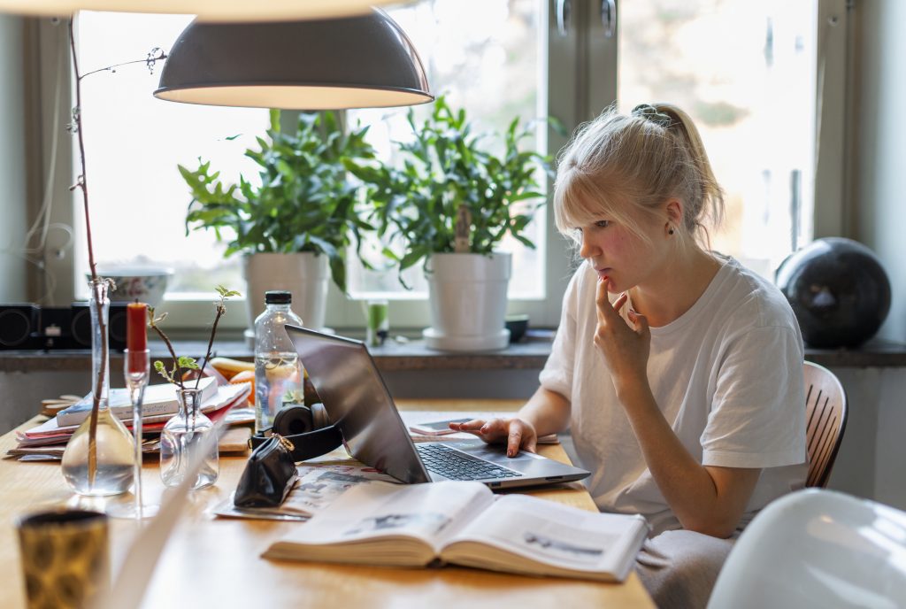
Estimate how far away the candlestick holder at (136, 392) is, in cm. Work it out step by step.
Endpoints: (146, 348), (126, 519)
Physical size ~ 21.0 cm
Size in pixels = sqrt((146 - 126)**2 + (519 - 348)**2) = 172 px
Focal length ~ 950 px
Depth = focal length * physical size / size in pixels = 950 * 21.0 / 172 = 116.0 cm
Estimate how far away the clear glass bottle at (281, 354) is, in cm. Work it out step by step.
Endpoints: (270, 291), (271, 427)
Physical size ~ 23.7 cm
Size in pixels = sqrt((271 - 270)**2 + (427 - 291)**2) = 136 px
Depth = focal length * physical size / size in pixels = 950 * 23.7 / 136 = 165.6 cm
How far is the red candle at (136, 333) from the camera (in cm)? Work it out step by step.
Endpoints: (137, 303), (137, 372)
Physical size ~ 8.0 cm
Size in pixels = 372 - 303 = 69 px
Depth = focal length * physical size / size in pixels = 950 * 8.0 / 69 = 110.1 cm
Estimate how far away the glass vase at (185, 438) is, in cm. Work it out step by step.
Endpoints: (194, 387), (194, 489)
Physical size ~ 14.1 cm
Size in pixels = 489 - 387 = 102 px
Depth = focal length * physical size / size in pixels = 950 * 14.1 / 102 = 131.3 cm
